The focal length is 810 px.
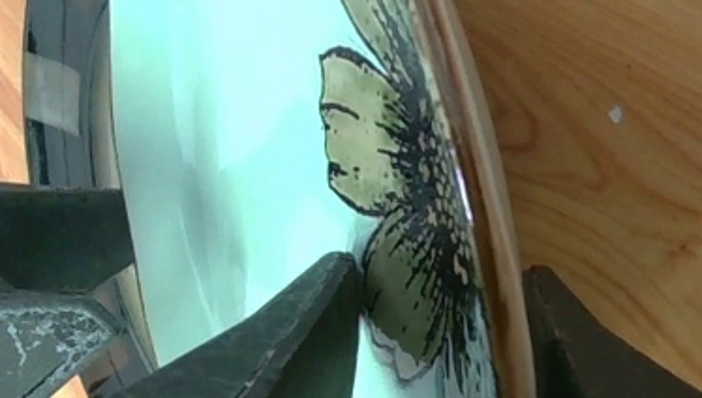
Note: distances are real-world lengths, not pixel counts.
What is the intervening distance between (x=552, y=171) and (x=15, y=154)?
0.337 metres

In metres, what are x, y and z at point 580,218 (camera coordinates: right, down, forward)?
(0.046, 0.004, 0.155)

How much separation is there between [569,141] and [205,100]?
0.294ft

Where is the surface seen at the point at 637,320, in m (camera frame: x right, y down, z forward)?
(0.055, 0.023, 0.148)

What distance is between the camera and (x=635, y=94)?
14.0 cm

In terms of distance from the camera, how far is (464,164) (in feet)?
0.346

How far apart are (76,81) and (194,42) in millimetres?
120

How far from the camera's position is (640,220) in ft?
0.472

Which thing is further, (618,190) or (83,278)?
(83,278)

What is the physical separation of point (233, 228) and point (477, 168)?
0.106 m

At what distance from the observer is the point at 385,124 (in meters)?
0.134

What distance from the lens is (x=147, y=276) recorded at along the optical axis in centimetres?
24.0

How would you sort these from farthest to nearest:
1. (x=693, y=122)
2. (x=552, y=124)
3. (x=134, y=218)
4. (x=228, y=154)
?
1. (x=134, y=218)
2. (x=228, y=154)
3. (x=552, y=124)
4. (x=693, y=122)

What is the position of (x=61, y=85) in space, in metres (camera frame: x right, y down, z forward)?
(-0.102, -0.041, 0.303)

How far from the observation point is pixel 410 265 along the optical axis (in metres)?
0.133

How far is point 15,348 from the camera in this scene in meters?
0.194

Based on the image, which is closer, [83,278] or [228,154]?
[228,154]

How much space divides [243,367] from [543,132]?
0.088m

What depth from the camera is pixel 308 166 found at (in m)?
0.164

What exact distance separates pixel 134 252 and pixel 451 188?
15.5 centimetres

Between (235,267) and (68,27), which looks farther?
(68,27)

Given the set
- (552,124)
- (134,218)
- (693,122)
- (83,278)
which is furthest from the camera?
(83,278)

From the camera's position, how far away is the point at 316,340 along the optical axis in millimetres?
110
